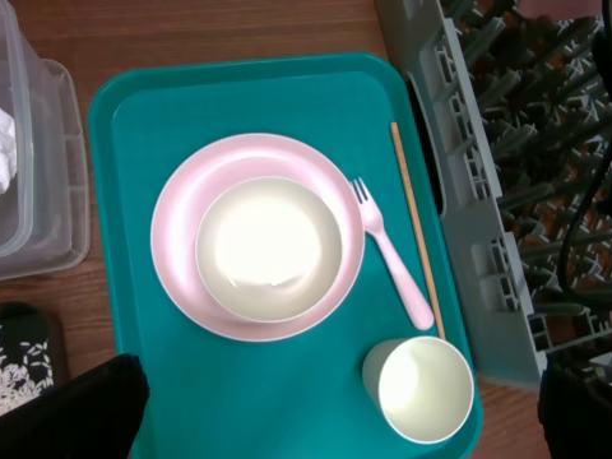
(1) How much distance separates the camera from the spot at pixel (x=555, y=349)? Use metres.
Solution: 0.387 m
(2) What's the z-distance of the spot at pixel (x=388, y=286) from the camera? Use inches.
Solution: 15.6 in
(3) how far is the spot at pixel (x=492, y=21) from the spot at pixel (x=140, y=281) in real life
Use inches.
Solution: 15.3 in
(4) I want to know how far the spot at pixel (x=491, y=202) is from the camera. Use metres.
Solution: 0.322 m
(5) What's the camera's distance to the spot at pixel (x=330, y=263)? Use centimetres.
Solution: 37.9 cm
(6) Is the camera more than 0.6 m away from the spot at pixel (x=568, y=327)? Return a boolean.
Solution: false
